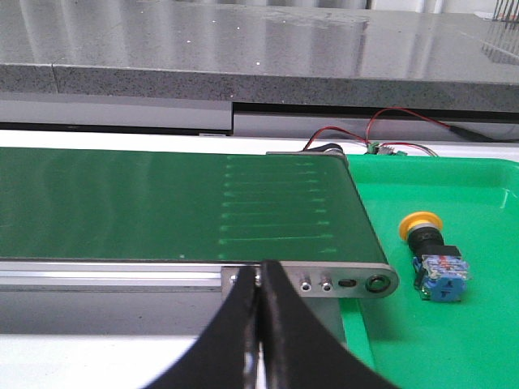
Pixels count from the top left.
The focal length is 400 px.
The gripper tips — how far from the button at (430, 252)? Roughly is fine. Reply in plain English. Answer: I'd put it at 26 centimeters.
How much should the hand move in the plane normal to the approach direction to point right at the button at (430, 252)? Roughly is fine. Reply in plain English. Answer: You'd move 14 centimeters right and 10 centimeters down.
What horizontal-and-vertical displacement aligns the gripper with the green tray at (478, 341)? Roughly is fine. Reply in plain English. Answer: 16 centimeters right and 14 centimeters down.
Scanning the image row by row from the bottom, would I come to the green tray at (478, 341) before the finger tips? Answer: Yes.
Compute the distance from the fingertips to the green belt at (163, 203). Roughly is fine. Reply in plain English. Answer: Approximately 21 centimeters.
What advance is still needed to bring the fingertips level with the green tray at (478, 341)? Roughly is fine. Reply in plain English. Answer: Approx. 14 centimeters.
